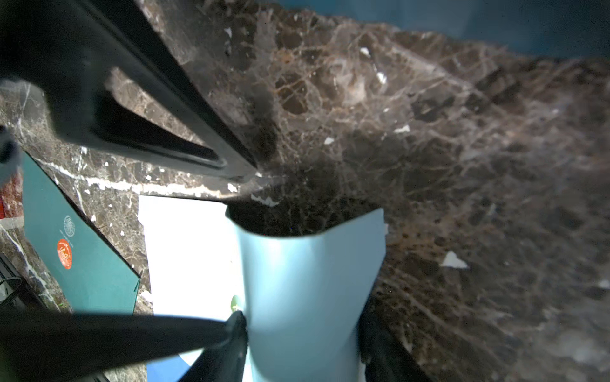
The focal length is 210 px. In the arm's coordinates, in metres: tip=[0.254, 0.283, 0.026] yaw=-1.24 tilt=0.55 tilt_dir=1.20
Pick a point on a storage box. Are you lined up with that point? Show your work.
Storage box: pixel (495, 20)
Going straight down, the gripper lands at: (315, 300)
Gap right in the picture: about 0.061 m
Gap up in the picture: about 0.105 m
Picture right, in the arm's axes = (cos(yaw), sin(yaw)) = (cos(-1.24), sin(-1.24)) = (0.325, -0.946)
Picture up, in the arm's axes = (-sin(yaw), cos(yaw)) = (0.946, 0.325)
Move = gap right * picture right + gap up * picture up = 0.061 * (0.325, -0.946) + 0.105 * (0.946, 0.325) = (0.119, -0.024) m
New position = tip + move = (0.254, 0.283) + (0.119, -0.024) = (0.373, 0.259) m
Length of the move = sqrt(0.119^2 + (-0.024)^2) = 0.121 m
Lined up (within 0.02 m)? 0.121 >= 0.02, so no
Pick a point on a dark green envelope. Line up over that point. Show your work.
Dark green envelope: pixel (82, 258)
Going straight down, the gripper lands at: (315, 300)
Gap right in the picture: about -0.244 m
Gap up in the picture: about -0.021 m (as if seen from straight overhead; perspective puts the point's pixel above the landing spot)
Picture right, in the arm's axes = (cos(yaw), sin(yaw)) = (cos(-1.24), sin(-1.24)) = (0.325, -0.946)
Picture up, in the arm's axes = (-sin(yaw), cos(yaw)) = (0.946, 0.325)
Move = gap right * picture right + gap up * picture up = -0.244 * (0.325, -0.946) + (-0.021) * (0.946, 0.325) = (-0.099, 0.224) m
New position = tip + move = (0.254, 0.283) + (-0.099, 0.224) = (0.155, 0.507) m
Length of the move = sqrt((-0.099)^2 + 0.224^2) = 0.245 m
Lined up already (within 0.02 m)? 0.245 >= 0.02, so no
